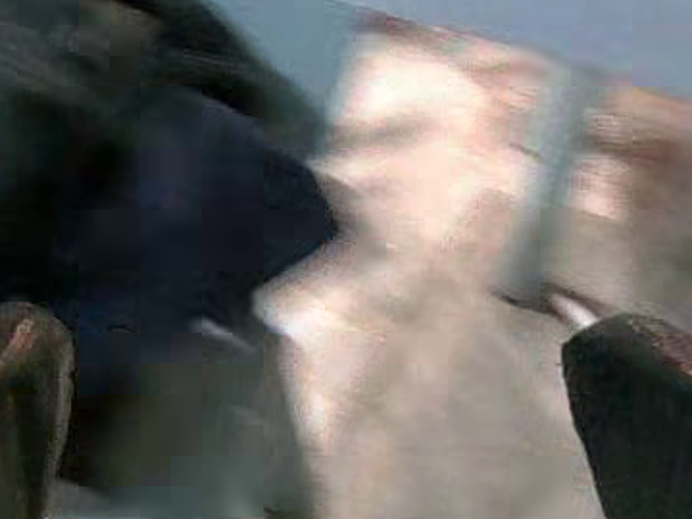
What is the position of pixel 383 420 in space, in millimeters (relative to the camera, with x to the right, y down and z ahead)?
(47, 209, 1010)

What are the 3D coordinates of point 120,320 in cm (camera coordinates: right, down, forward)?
(-9.6, 2.6, 32.3)

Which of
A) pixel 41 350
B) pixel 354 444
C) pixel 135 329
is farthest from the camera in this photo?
pixel 354 444

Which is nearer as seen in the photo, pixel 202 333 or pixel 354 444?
pixel 202 333

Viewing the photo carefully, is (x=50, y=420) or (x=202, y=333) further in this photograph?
(x=202, y=333)

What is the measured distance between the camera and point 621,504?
0.304 feet

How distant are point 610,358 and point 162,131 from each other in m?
0.31

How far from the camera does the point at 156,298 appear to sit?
1.065ft

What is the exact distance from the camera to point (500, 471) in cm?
96.4

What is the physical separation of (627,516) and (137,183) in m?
0.29

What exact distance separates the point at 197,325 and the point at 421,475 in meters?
0.68

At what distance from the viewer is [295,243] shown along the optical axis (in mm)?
348

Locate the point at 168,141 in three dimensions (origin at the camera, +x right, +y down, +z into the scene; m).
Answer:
(-0.084, -0.055, 0.360)

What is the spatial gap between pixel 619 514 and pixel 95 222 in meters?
0.28

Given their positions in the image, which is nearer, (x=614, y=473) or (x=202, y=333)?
(x=614, y=473)

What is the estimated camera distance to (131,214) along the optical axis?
329mm

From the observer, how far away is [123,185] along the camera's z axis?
342mm

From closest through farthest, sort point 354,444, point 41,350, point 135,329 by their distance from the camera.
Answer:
1. point 41,350
2. point 135,329
3. point 354,444

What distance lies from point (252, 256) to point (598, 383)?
10.00 inches

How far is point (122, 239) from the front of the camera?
324 millimetres

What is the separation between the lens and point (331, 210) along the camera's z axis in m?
0.36

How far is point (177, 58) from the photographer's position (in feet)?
1.42

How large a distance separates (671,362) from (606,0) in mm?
218
